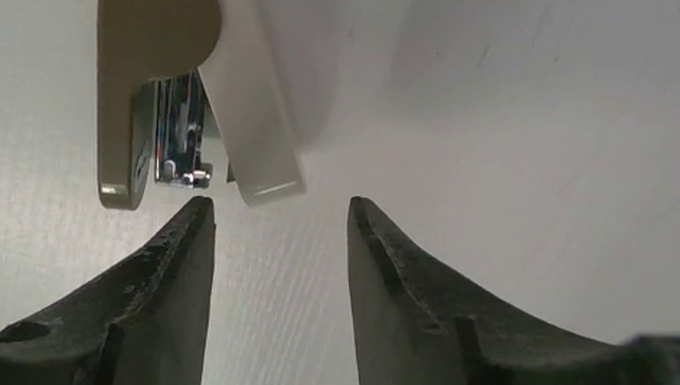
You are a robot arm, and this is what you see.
distance from camera to the surface at x=131, y=349? Round it. Answer: 7 cm.
Of the surface at x=363, y=208 and the surface at x=144, y=304, which sits deeper in the scene? Answer: The surface at x=363, y=208.
how much deeper in the frame is the surface at x=611, y=330 than the surface at x=623, y=349
Round it. Answer: 17 cm.
What is the distance between the surface at x=611, y=330 and the surface at x=623, y=349, measured point to point? Round it. Answer: 19 cm.
